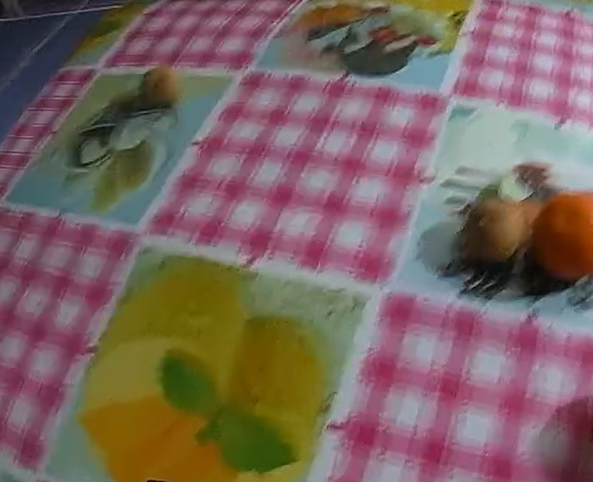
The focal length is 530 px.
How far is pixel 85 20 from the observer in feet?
1.376

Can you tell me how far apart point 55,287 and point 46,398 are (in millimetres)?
58

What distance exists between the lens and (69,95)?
0.348m

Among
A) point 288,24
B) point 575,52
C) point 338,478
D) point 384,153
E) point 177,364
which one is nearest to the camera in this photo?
point 338,478

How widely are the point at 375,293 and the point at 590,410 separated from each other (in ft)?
0.326

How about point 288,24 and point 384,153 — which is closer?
point 384,153

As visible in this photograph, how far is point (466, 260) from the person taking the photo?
219mm

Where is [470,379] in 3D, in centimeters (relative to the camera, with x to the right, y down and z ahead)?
(6.6, 5.2, 18.9)

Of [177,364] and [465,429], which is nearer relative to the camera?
[465,429]

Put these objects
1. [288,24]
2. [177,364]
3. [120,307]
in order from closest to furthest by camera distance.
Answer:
[177,364], [120,307], [288,24]

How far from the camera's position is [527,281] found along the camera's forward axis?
0.208 meters

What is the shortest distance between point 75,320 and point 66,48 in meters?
0.268

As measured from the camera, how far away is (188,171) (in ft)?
0.910

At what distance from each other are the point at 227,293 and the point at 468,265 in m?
0.105

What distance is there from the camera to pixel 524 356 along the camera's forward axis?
0.622 ft

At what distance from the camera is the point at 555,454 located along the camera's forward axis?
165mm

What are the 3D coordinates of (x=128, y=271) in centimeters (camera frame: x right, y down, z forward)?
(-8.2, 1.2, 24.8)

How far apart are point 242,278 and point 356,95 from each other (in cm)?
12.4

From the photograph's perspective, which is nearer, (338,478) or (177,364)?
(338,478)

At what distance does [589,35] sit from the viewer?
11.69 inches

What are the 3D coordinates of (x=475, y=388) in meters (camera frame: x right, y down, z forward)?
(0.067, 0.055, 0.187)

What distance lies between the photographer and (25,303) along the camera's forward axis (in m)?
0.251

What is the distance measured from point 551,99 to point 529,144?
0.041 metres
